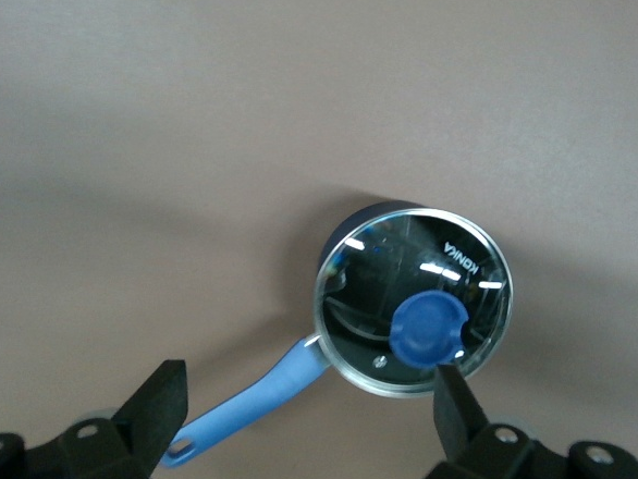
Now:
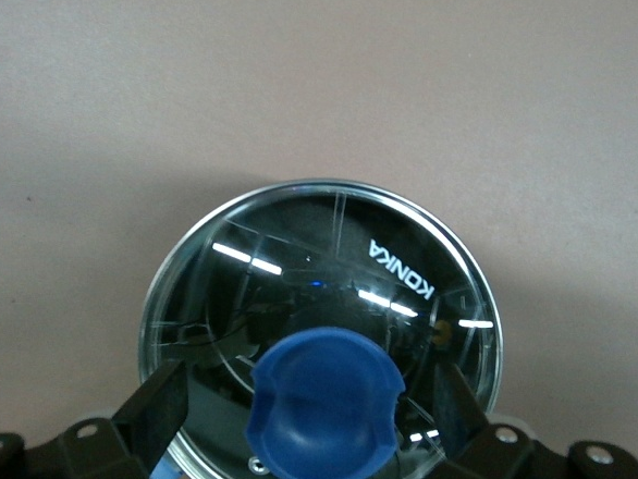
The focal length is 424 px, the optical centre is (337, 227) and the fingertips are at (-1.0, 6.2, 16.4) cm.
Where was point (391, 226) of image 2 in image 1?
[455, 235]
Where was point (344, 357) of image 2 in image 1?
[438, 305]
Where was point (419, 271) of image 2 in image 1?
[471, 258]
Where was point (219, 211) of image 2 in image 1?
[359, 227]
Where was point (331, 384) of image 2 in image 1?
[430, 317]
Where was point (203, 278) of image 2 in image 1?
[347, 265]
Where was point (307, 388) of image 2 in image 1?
[419, 320]
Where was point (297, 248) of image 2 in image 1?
[402, 247]
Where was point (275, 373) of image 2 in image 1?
[404, 314]
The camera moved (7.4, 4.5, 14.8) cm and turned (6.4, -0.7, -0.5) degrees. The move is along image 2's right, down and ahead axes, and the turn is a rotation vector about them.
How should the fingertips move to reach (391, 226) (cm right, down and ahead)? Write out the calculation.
In image 1: (455, 235)
Lens distortion: small
Corrected for the turn = (455, 235) rotated by (-6.4, 0.7, 0.5) degrees = (461, 284)
Disparity in x = 461 - 391 = 70 px
Pixels from centre = 461 - 337 = 124 px
Depth = (focal length * move right - pixels from centre * move ahead) / disparity = (424 * 7.4 - 124 * 14.8) / 70 = (3137.6 - 1835.2) / 70 = 1302.4 / 70 = 18.6 cm
Right of the camera = (x - centre x) * depth / focal length = (391 - 337) * 18.6 / 424 = 2.4 cm
Down from the camera = (y - centre y) * depth / focal length = (226 - 227) * 18.6 / 424 = 0.0 cm
Offset = (right, down, depth) - fingertips = (2.4, 0.0, 18.6) - (-1.0, 6.2, 16.4) = (3.4, -6.2, 2.2) cm
Would closing now pinch that exact spot? no
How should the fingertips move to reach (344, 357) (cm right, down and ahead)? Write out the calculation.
In image 1: (438, 305)
Lens distortion: small
Corrected for the turn = (438, 305) rotated by (-6.4, 0.7, 0.5) degrees = (445, 356)
Disparity in x = 445 - 344 = 101 px
Pixels from centre = 445 - 337 = 108 px
Depth = (focal length * move right - pixels from centre * move ahead) / disparity = (424 * 7.4 - 108 * 14.8) / 101 = (3137.6 - 1598.4) / 101 = 1539.2 / 101 = 15.2 cm
Right of the camera = (x - centre x) * depth / focal length = (344 - 337) * 15.2 / 424 = 0.3 cm
Down from the camera = (y - centre y) * depth / focal length = (357 - 227) * 15.2 / 424 = 4.7 cm
Offset = (right, down, depth) - fingertips = (0.3, 4.7, 15.2) - (-1.0, 6.2, 16.4) = (1.3, -1.5, -1.2) cm
Would closing now pinch that exact spot? maybe
